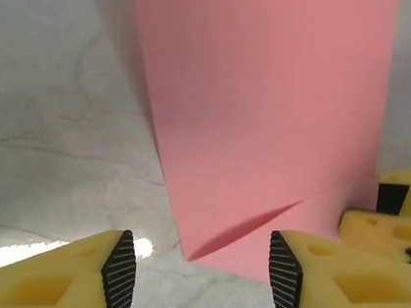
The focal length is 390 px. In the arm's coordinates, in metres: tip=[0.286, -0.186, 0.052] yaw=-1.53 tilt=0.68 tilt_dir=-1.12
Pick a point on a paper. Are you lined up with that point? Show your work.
Paper: pixel (273, 83)
Where the gripper would land if it went straight down: (133, 198)
Error right in the picture ~ 0.049 m
Error up in the picture ~ 0.033 m
Picture right, in the arm's axes = (cos(yaw), sin(yaw)) = (cos(-1.53), sin(-1.53)) = (0.041, -0.999)
Picture up, in the arm's axes = (-sin(yaw), cos(yaw)) = (0.999, 0.041)
Move = error right * picture right + error up * picture up = 0.049 * (0.041, -0.999) + 0.033 * (0.999, 0.041) = (0.035, -0.048) m
New position = tip + move = (0.286, -0.186) + (0.035, -0.048) = (0.321, -0.234) m
Distance to move = sqrt(0.035**2 + (-0.048)**2) = 0.059 m
Lined up (within 0.02 m)? 0.059 >= 0.02, so no
